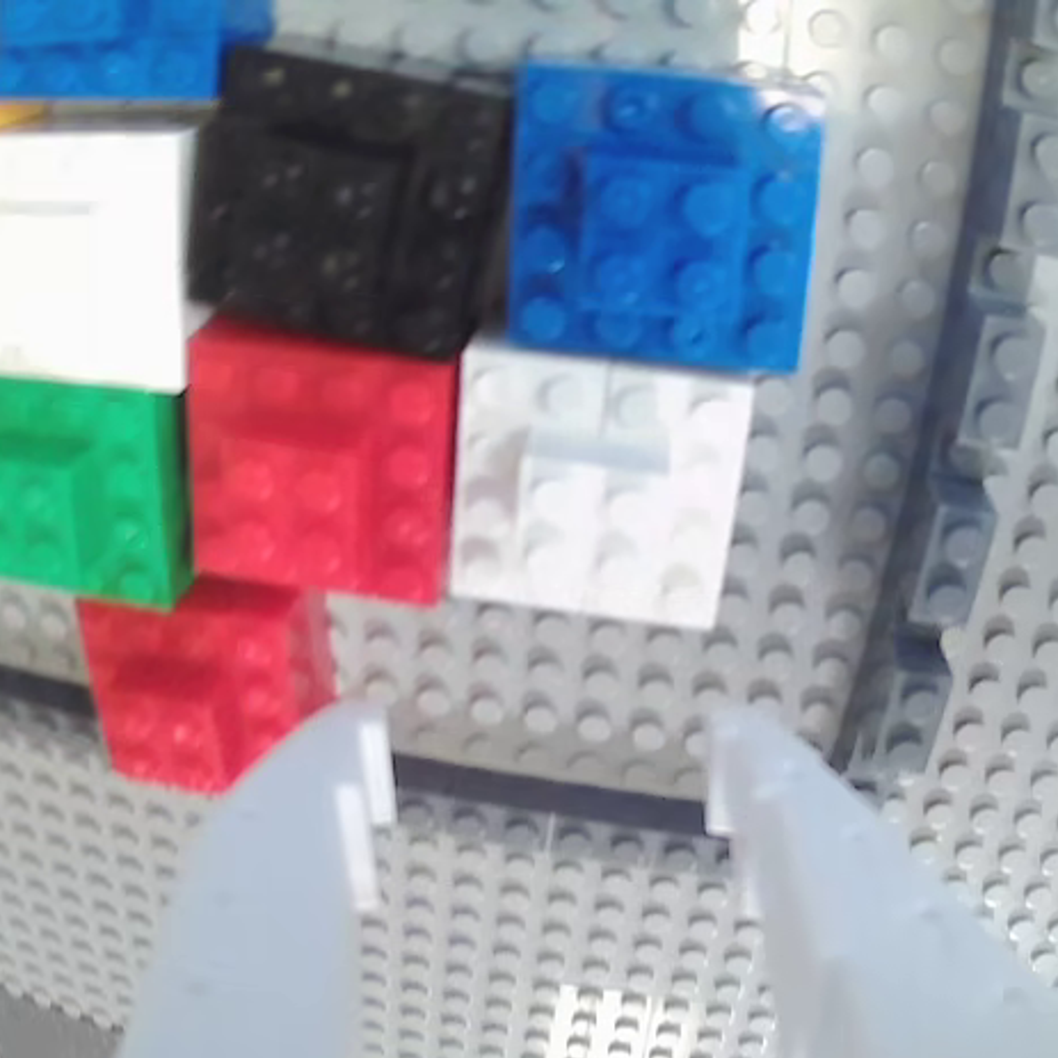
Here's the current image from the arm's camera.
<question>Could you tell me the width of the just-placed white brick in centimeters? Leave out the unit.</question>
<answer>3.2</answer>
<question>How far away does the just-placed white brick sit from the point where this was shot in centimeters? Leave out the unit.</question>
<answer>13.5</answer>
